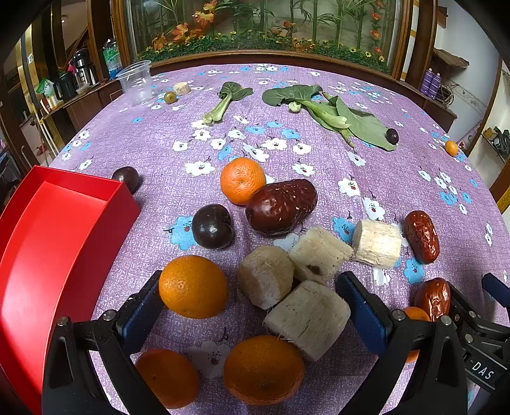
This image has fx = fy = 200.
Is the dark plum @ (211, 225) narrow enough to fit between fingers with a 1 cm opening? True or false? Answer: False.
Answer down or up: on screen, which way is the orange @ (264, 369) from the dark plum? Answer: Down.
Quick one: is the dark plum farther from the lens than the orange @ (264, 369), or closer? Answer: Farther.
